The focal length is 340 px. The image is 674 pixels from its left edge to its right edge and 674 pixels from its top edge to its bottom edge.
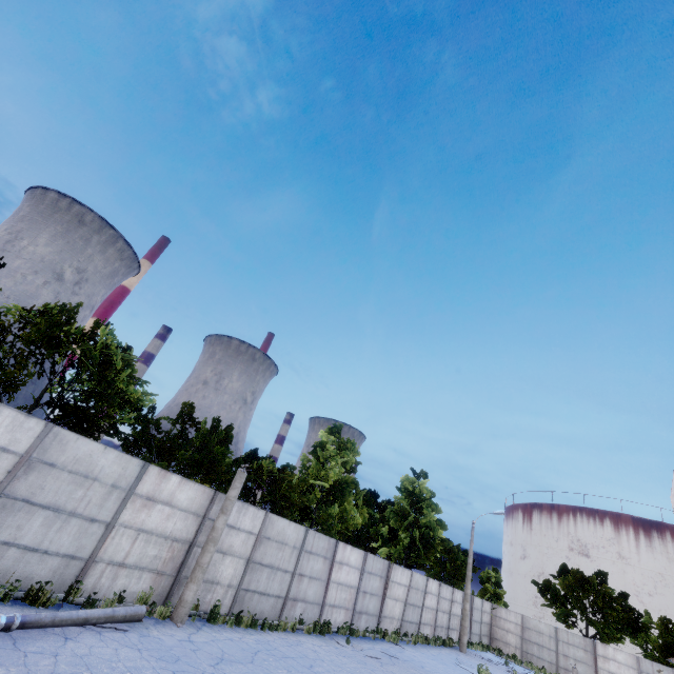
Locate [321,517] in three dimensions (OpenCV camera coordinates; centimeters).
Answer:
(-95, 1122, 2094)

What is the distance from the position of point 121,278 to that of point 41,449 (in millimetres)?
81631

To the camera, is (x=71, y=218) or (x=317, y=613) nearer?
(x=317, y=613)

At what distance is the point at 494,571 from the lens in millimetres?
38375

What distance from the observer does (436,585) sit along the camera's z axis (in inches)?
1033

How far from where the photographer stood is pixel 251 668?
9180 millimetres

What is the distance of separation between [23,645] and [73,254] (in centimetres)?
7786

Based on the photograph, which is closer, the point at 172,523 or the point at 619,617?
the point at 172,523

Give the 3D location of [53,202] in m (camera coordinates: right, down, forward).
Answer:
(-55.43, -26.22, 65.81)

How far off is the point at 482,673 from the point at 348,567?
10270 millimetres

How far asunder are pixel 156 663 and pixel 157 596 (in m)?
3.99

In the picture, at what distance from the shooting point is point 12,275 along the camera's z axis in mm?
58531

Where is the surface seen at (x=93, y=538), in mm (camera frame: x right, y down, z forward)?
(-7116, 5886, 9836)

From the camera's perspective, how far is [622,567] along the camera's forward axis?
74.7 meters

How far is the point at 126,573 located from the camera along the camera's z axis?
1040cm

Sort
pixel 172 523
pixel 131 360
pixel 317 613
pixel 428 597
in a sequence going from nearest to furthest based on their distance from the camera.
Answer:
1. pixel 172 523
2. pixel 131 360
3. pixel 317 613
4. pixel 428 597

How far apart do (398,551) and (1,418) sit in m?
28.4

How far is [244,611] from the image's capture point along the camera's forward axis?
43.8ft

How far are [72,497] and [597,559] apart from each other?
350ft

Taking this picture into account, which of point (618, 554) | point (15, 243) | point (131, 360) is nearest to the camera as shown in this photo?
point (131, 360)

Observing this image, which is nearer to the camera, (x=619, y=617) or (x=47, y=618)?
(x=47, y=618)

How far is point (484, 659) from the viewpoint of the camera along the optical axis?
82.8 ft

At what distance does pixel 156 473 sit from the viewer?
37.2 ft
